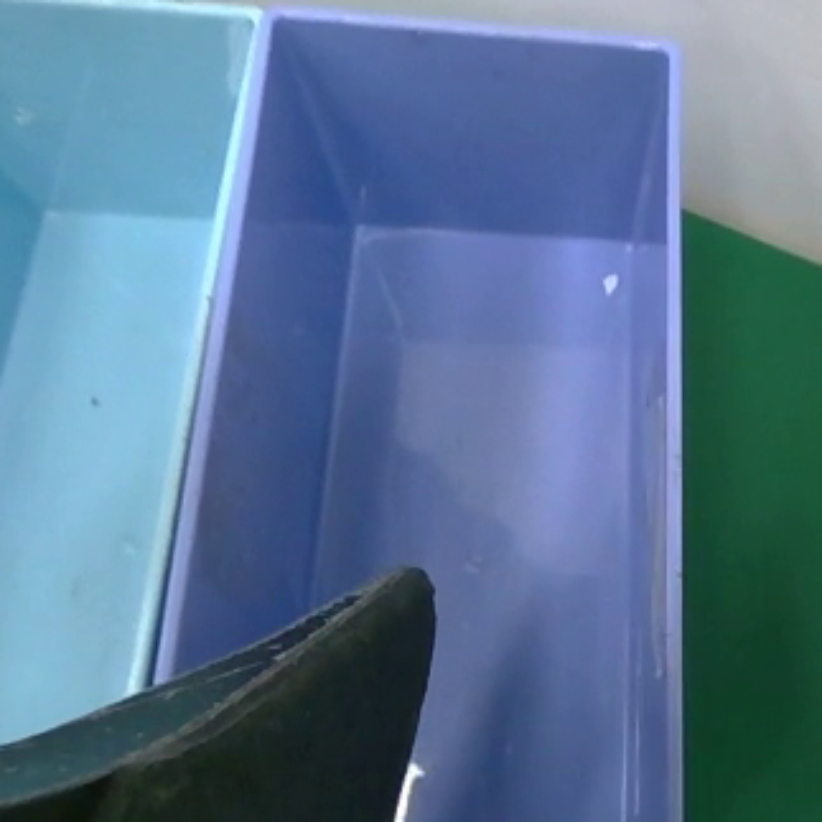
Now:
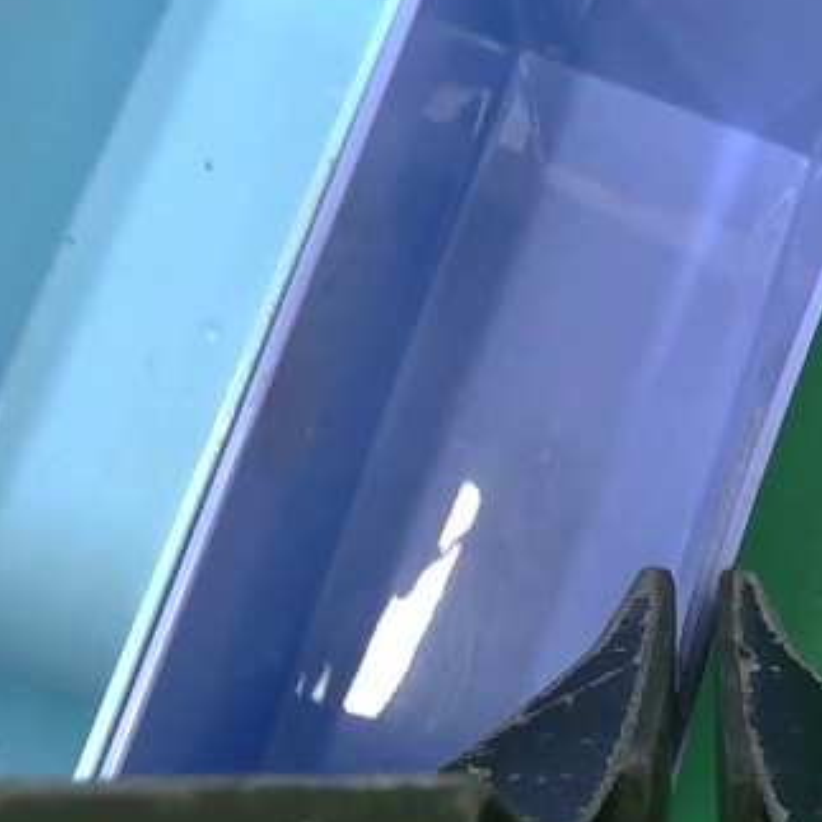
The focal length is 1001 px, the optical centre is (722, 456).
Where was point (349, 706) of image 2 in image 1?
out of view
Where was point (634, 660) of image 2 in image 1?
on the gripper
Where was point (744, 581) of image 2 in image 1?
on the gripper
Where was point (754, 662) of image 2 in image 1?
on the gripper
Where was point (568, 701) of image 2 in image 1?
on the gripper
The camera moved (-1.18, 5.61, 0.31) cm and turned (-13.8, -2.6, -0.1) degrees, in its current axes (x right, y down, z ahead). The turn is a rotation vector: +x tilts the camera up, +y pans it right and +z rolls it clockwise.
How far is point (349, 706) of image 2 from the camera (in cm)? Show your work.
In image 1: out of view, so can't triangulate
Estimated depth ≈ 20.1 cm
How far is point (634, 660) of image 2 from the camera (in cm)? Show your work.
In image 1: it moves with the camera, so can't triangulate
Estimated depth ≈ 10.5 cm
